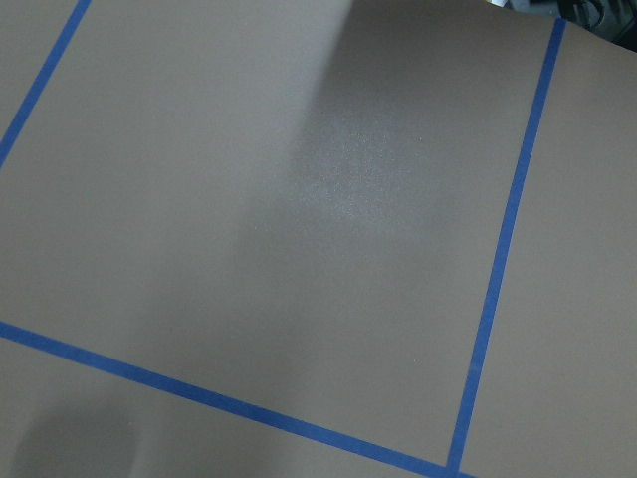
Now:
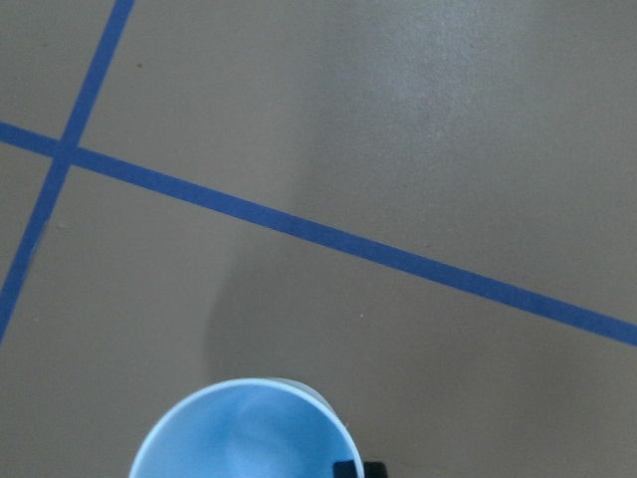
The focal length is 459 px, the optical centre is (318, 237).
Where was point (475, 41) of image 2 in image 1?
[203, 216]
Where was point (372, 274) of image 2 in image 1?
[116, 386]
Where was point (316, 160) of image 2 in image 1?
[81, 302]
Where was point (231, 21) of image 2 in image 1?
[27, 197]
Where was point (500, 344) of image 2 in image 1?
[204, 436]
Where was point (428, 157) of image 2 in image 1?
[164, 300]
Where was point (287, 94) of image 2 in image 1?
[64, 252]
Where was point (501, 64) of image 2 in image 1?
[220, 233]
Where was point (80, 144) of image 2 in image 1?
out of view
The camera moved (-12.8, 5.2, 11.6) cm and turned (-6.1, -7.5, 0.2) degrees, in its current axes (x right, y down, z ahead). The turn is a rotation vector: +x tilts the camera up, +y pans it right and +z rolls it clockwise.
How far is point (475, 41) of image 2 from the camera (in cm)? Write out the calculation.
Match in image 1: (203, 216)
Lens distortion: small
Corrected for the turn = (203, 216) rotated by (6.1, 7.5, -0.2) degrees = (264, 168)
Parallax in x = 264 - 475 = -211 px
Pixels from centre = 264 - 318 = -54 px
Depth = (focal length · move right - pixels from centre · move ahead) / parallax = (459 · (-12.8) - (-54) · 11.6) / (-211) = (-5875.2 - (-626.4)) / (-211) = -5248.8 / (-211) = 24.9 cm
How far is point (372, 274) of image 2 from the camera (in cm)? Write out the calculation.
Match in image 1: (116, 386)
Lens distortion: small
Corrected for the turn = (116, 386) rotated by (6.1, 7.5, -0.2) degrees = (189, 329)
Parallax in x = 189 - 372 = -183 px
Pixels from centre = 189 - 318 = -129 px
Depth = (focal length · move right - pixels from centre · move ahead) / parallax = (459 · (-12.8) - (-129) · 11.6) / (-183) = (-5875.2 - (-1496.4)) / (-183) = -4378.8 / (-183) = 23.9 cm
